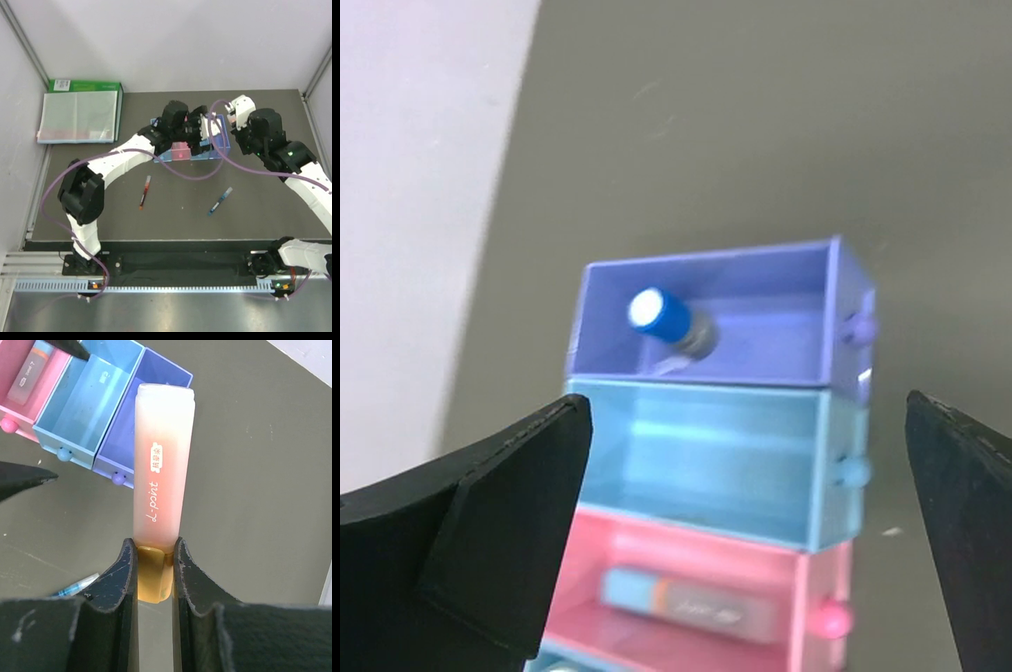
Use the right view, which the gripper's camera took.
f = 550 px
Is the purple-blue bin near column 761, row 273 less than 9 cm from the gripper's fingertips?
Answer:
no
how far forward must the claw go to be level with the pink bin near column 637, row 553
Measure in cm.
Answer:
4.2
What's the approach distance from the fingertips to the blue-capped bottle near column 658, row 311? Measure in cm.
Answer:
13.6
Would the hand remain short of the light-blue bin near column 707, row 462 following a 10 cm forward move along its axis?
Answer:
no
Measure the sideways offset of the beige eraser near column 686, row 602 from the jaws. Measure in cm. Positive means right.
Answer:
-3.5
